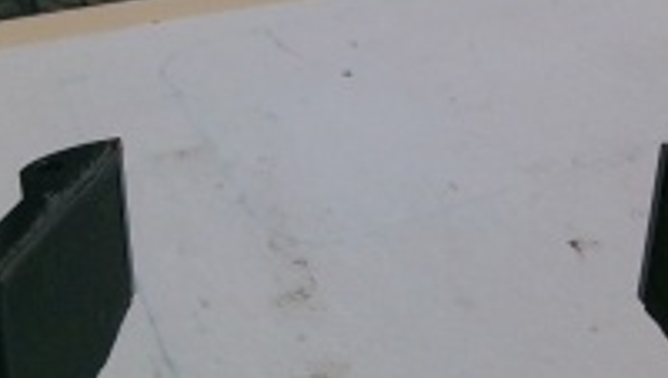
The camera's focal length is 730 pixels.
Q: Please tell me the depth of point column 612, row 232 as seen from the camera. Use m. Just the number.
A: 0.318
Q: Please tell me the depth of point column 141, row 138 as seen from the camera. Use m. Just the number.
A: 0.348
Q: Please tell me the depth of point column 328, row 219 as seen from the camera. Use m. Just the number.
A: 0.314
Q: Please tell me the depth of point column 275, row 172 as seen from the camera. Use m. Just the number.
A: 0.335
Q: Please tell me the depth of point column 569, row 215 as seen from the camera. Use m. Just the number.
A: 0.325
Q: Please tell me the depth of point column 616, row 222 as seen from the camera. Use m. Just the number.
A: 0.323
